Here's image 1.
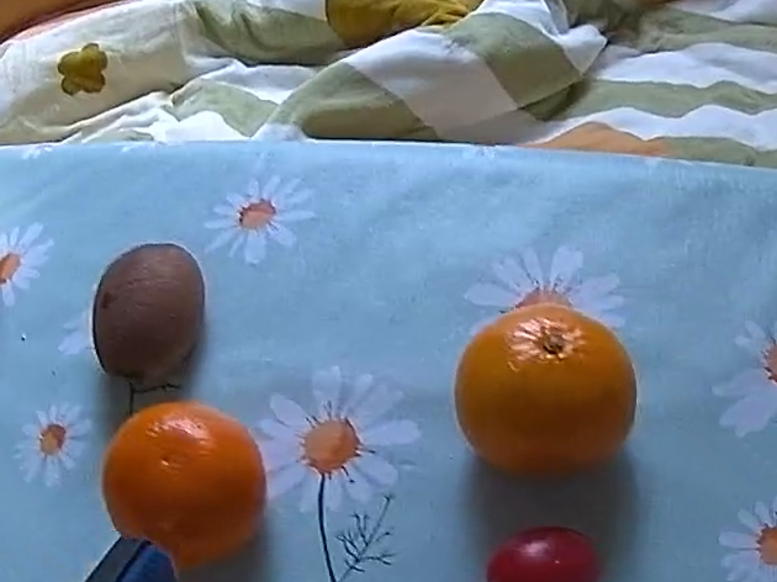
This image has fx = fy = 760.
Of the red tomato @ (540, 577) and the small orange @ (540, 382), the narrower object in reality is the red tomato.
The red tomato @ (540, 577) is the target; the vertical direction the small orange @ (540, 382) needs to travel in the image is down.
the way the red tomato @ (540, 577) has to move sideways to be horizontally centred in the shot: left.
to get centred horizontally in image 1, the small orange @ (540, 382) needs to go left.
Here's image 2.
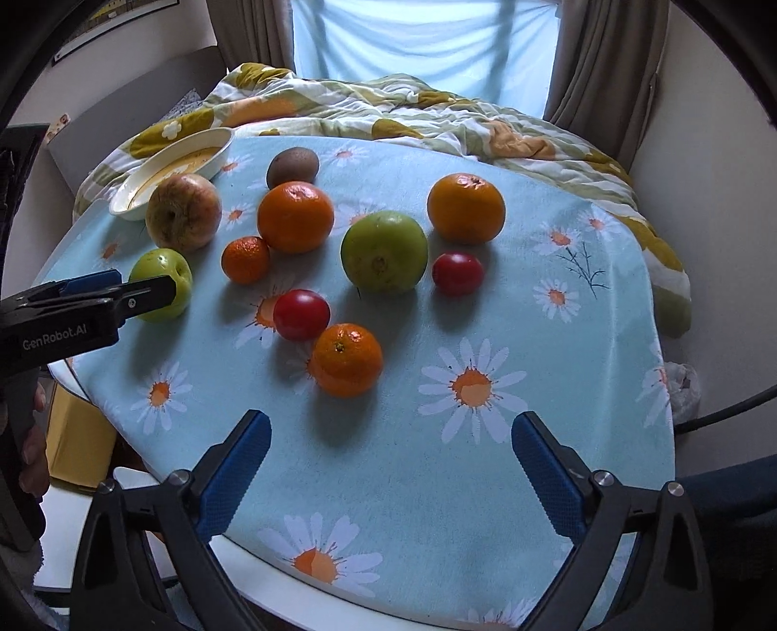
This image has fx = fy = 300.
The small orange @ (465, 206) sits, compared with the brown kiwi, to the right in the photo.
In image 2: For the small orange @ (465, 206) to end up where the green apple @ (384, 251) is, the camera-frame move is 2.1 inches to the left, 1.6 inches down and 1.0 inches back.
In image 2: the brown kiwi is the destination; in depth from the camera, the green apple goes farther
